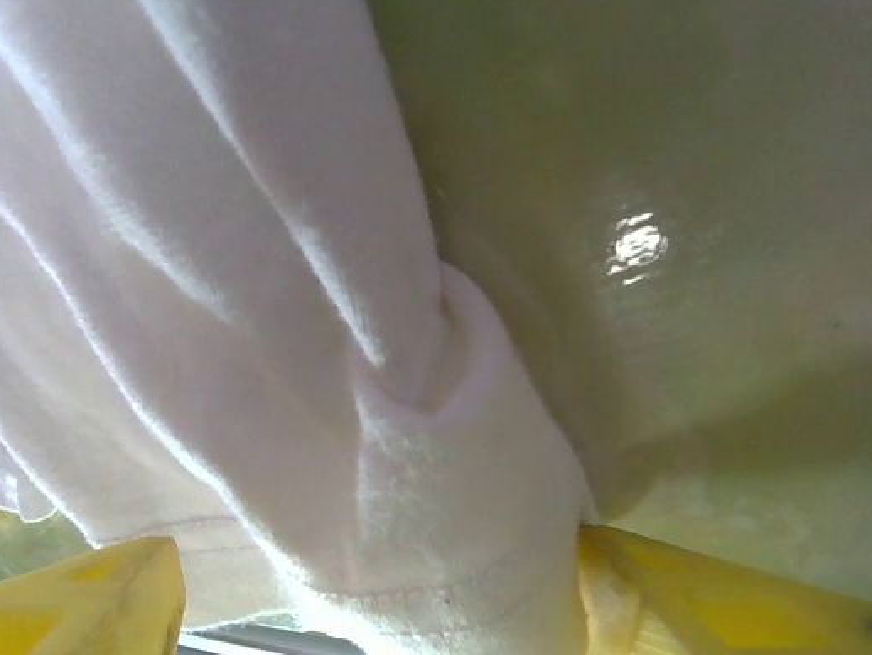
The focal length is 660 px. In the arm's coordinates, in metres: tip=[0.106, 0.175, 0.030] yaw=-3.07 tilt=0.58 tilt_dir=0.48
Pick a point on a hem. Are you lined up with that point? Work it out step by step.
Hem: pixel (466, 611)
Spot straight below the gripper: (372, 562)
Error right in the image ≈ 0.016 m
Error up in the image ≈ 0.010 m, ignoring height (the point only appears below the landing spot because of the viewpoint)
Image right, in the arm's axes = (cos(yaw), sin(yaw)) = (cos(-3.07), sin(-3.07)) = (-0.997, -0.072)
Image up, in the arm's axes = (-sin(yaw), cos(yaw)) = (0.072, -0.997)
Move = error right * image right + error up * image up = 0.016 * (-0.997, -0.072) + 0.010 * (0.072, -0.997) = (-0.015, -0.011) m
Goal = tip + move = (0.106, 0.175) + (-0.015, -0.011) = (0.091, 0.164) m
Length of the move = sqrt((-0.015)^2 + (-0.011)^2) = 0.019 m
Lined up (within 0.02 m)? 0.019 < 0.02, so yes
